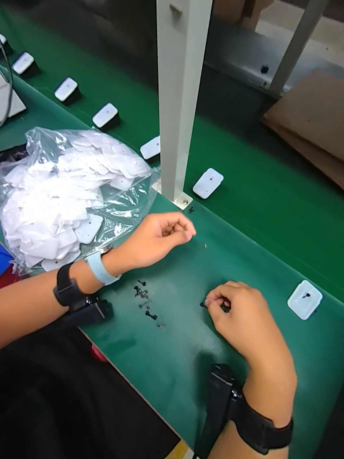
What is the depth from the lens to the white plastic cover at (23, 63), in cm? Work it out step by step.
Opposite edges: (31, 55), (15, 71)
Actual size across the view ~ 7.3 cm
Apparent size = sqrt((31 - 15)**2 + (71 - 55)**2) = 23 px
Focal length ~ 190 px
Depth = focal length * actual size / apparent size = 190 * 7.3 / 23 = 60.3 cm
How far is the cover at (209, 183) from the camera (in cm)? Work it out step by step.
Opposite edges: (218, 172), (198, 196)
Actual size across the view ~ 7.3 cm
Apparent size = sqrt((218 - 198)**2 + (196 - 172)**2) = 31 px
Depth = focal length * actual size / apparent size = 190 * 7.3 / 31 = 44.7 cm
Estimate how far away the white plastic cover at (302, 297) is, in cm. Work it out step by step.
Opposite edges: (315, 287), (294, 312)
Actual size across the view ~ 6.4 cm
Apparent size = sqrt((315 - 294)**2 + (312 - 287)**2) = 33 px
Depth = focal length * actual size / apparent size = 190 * 6.4 / 33 = 36.8 cm
